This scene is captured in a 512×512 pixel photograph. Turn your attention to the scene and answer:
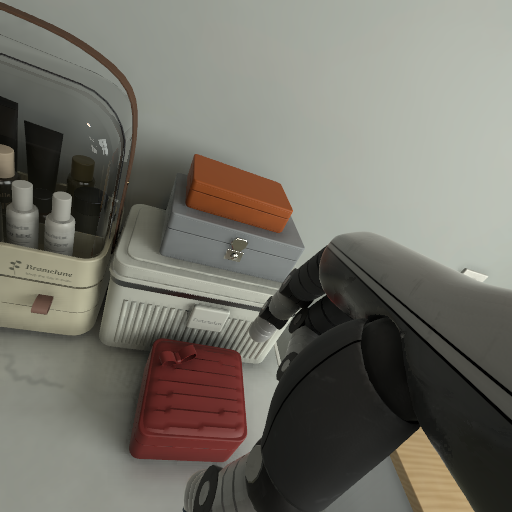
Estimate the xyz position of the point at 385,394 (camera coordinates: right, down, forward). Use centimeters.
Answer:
(3.8, 4.1, 9.1)

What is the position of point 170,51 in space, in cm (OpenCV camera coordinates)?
(-11.5, -27.6, 41.8)

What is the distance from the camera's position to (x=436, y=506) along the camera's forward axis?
48.2 centimetres

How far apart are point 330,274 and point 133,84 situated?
434 mm

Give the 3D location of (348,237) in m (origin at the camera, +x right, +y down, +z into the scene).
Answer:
(0.046, -0.009, 0.154)

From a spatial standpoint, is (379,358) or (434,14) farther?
(434,14)

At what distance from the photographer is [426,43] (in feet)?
1.491

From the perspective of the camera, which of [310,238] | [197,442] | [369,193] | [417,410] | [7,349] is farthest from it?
[310,238]

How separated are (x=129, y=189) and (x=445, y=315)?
0.535 meters

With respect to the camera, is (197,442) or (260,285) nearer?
(197,442)

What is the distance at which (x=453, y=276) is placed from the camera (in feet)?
0.315

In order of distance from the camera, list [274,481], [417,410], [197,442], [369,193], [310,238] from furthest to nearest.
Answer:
[310,238]
[369,193]
[197,442]
[274,481]
[417,410]

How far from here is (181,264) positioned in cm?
41.4

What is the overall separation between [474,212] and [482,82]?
0.271 meters

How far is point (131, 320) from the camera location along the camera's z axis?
438 millimetres

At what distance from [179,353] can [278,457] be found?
33.5 centimetres

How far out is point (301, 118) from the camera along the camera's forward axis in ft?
1.626

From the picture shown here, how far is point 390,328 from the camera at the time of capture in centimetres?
9.7

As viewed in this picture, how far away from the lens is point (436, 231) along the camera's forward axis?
2.249 feet

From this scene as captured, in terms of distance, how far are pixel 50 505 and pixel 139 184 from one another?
0.430m

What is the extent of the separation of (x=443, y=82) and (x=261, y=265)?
412mm

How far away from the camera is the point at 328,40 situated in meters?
0.435

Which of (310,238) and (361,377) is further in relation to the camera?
(310,238)
